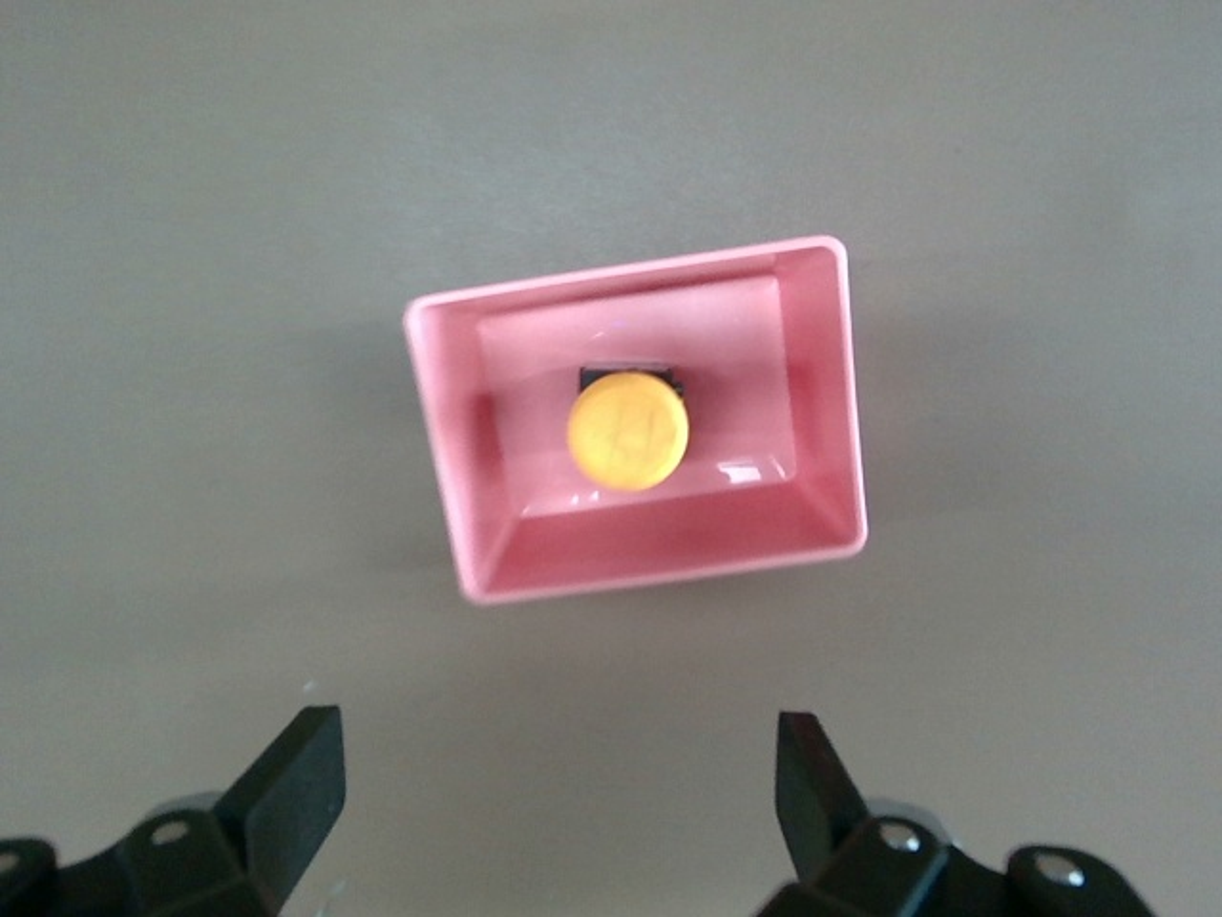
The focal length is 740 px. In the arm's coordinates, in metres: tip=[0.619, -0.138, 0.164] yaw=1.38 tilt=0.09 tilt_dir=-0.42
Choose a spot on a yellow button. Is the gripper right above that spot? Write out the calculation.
Yellow button: at (631, 419)
Going straight down, the gripper lands at: (591, 548)
Gap right in the picture ≈ 0.015 m
Gap up in the picture ≈ 0.057 m
Picture right, in the arm's axes = (cos(yaw), sin(yaw)) = (cos(1.38), sin(1.38)) = (0.190, 0.982)
Picture up, in the arm's axes = (-sin(yaw), cos(yaw)) = (-0.982, 0.190)
Move = gap right * picture right + gap up * picture up = 0.015 * (0.190, 0.982) + 0.057 * (-0.982, 0.190) = (-0.053, 0.026) m
Target = tip + move = (0.619, -0.138) + (-0.053, 0.026) = (0.566, -0.112) m
Length of the move = sqrt((-0.053)^2 + 0.026^2) = 0.059 m
Lined up (within 0.02 m)? 0.059 >= 0.02, so no
